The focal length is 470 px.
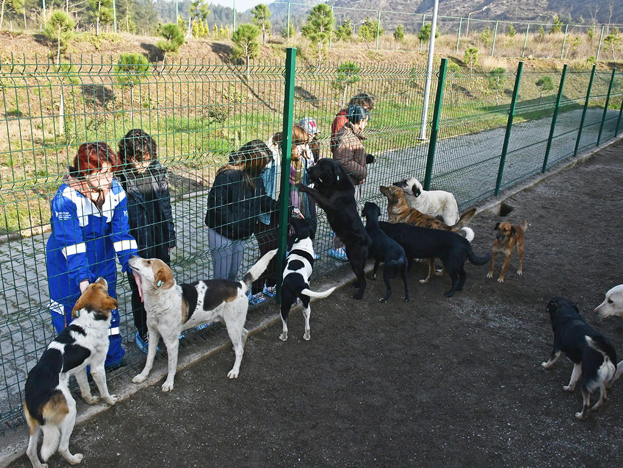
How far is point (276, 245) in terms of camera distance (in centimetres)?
541

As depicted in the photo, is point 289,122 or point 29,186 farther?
point 289,122

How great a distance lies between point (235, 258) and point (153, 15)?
107 feet

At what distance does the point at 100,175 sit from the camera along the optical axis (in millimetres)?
3505

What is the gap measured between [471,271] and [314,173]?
116 inches

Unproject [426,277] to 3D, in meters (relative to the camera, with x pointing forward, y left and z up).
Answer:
(6.47, -1.58, -0.60)

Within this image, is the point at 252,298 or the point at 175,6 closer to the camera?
the point at 252,298

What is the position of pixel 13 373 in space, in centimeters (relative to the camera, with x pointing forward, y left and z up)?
(415, 262, -123)

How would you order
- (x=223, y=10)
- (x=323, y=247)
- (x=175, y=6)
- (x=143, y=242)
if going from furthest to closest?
(x=223, y=10) > (x=175, y=6) > (x=323, y=247) > (x=143, y=242)

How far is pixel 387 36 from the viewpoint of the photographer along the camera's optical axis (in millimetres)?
35348

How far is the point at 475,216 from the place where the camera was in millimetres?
8728

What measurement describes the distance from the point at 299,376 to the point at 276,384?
0.24 meters

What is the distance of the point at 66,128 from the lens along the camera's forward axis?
13.5ft

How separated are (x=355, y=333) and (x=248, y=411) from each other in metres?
1.62

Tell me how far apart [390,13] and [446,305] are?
36.0 m

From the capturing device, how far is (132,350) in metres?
4.56

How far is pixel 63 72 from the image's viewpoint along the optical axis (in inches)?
119

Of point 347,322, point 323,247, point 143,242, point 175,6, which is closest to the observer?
point 143,242

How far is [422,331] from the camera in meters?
5.23

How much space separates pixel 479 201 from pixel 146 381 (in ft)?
24.4

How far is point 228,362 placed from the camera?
14.7 feet

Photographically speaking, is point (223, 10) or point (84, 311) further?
point (223, 10)

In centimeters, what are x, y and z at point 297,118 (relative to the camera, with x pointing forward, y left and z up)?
(558, 17, 136)
